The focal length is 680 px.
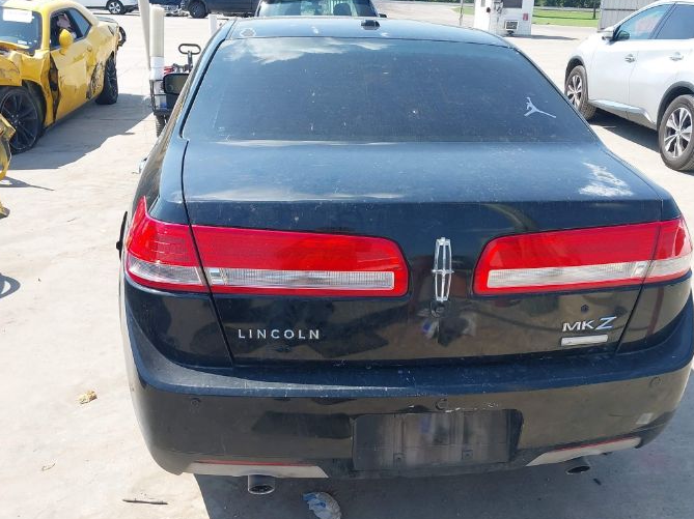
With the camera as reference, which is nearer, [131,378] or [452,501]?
[131,378]

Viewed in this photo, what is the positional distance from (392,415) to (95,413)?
5.70 feet

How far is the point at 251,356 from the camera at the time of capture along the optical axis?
6.63 feet

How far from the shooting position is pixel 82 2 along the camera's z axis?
34.1 metres

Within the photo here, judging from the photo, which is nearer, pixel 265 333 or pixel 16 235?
pixel 265 333

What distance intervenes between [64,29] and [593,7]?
6823 centimetres

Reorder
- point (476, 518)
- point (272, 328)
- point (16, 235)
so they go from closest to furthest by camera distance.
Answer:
point (272, 328) → point (476, 518) → point (16, 235)

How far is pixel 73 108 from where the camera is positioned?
29.0 feet

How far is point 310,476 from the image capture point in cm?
213

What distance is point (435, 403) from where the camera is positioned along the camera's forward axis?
6.58 ft

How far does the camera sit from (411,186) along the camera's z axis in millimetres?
2074

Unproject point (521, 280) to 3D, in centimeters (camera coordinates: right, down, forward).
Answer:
(52, 6, 200)

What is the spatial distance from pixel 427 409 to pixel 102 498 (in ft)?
4.66

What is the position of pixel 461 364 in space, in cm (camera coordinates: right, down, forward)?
(35, 32, 208)

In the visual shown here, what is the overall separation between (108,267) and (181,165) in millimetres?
2717

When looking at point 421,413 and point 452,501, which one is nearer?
point 421,413

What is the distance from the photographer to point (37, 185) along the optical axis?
6607mm

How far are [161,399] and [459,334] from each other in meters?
0.90

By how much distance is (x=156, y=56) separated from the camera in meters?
8.15

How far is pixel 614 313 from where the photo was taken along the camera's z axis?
2112 millimetres

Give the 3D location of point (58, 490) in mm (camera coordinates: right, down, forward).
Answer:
(-1124, 903, 2691)

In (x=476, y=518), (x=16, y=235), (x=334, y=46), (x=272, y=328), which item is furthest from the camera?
(x=16, y=235)

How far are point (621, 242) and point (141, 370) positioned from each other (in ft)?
4.94
